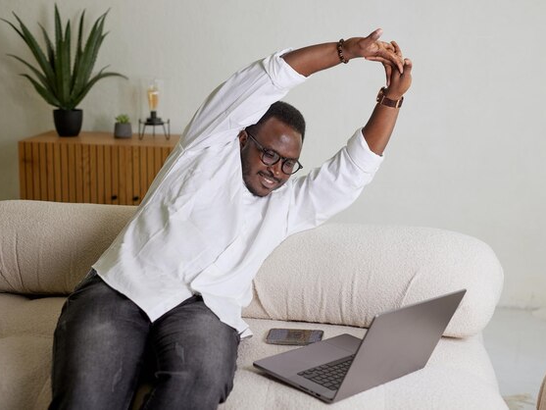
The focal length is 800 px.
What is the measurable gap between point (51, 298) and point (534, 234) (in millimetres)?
2443

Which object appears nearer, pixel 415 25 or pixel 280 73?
pixel 280 73

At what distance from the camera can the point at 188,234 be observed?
2067 millimetres

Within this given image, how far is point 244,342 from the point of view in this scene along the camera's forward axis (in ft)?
7.04

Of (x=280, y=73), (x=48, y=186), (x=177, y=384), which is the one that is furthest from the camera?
(x=48, y=186)

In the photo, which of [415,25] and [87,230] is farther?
[415,25]

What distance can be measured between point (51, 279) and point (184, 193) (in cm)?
55

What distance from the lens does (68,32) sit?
12.3 feet

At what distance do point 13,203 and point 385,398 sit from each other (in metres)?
1.31

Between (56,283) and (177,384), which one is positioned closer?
(177,384)

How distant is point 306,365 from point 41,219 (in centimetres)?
95

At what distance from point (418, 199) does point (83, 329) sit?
2.44 metres

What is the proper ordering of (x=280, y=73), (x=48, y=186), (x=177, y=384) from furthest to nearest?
1. (x=48, y=186)
2. (x=280, y=73)
3. (x=177, y=384)

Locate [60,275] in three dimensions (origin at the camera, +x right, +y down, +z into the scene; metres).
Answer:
(-0.63, 0.21, 2.36)

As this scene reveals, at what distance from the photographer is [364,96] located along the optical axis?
12.8ft

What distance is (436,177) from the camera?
12.8ft

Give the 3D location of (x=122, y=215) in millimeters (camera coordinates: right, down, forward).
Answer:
(-453, 31, 2411)

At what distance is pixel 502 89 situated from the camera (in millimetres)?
3802

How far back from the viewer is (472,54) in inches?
149

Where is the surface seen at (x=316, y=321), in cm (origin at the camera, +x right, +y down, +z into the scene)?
(12, 33, 229)

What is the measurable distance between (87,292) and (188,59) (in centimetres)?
220

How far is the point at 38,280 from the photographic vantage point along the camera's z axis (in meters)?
2.37

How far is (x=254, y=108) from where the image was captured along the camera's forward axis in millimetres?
2150
